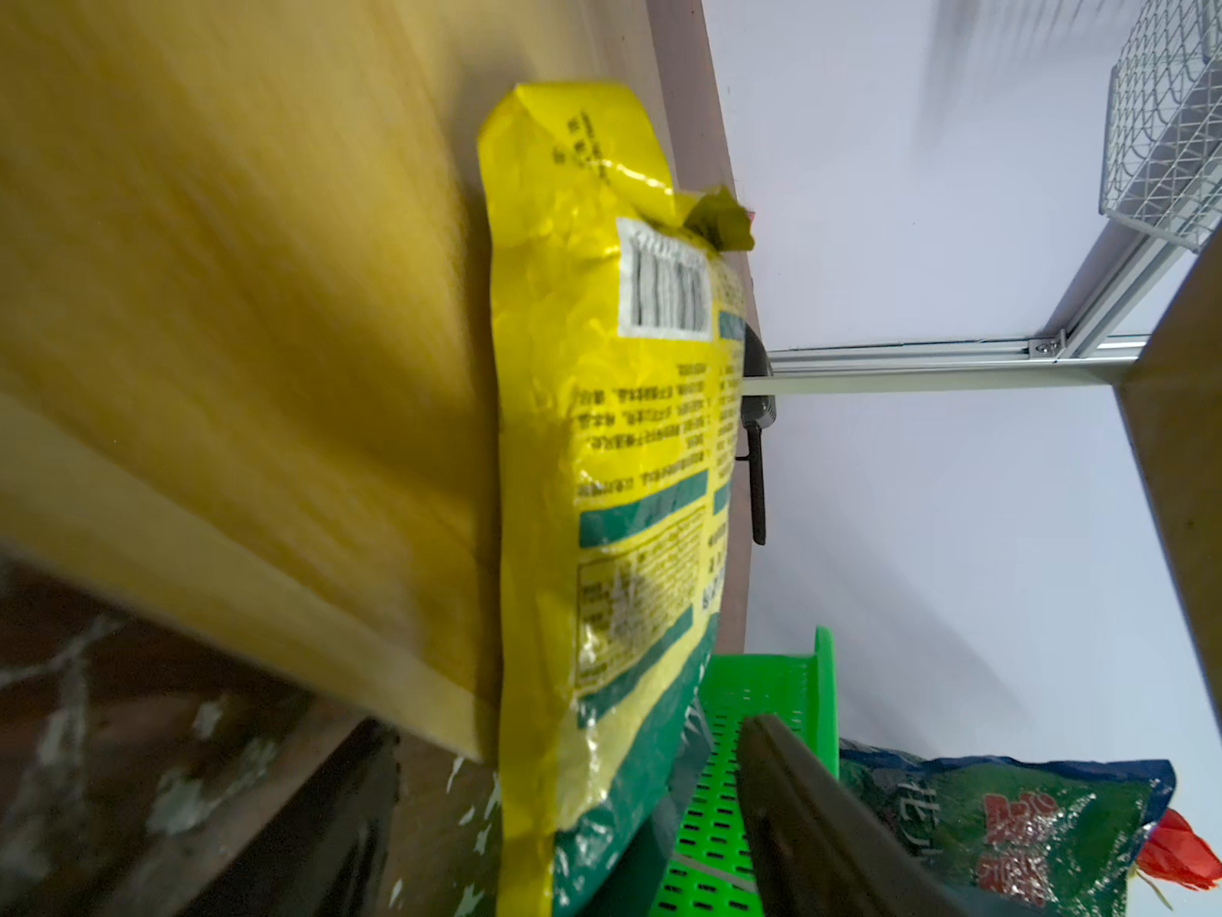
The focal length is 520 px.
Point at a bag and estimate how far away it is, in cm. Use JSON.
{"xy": [617, 300], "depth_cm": 8.4}
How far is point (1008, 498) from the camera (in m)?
0.685
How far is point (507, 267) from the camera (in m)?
0.083
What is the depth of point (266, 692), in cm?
9.6
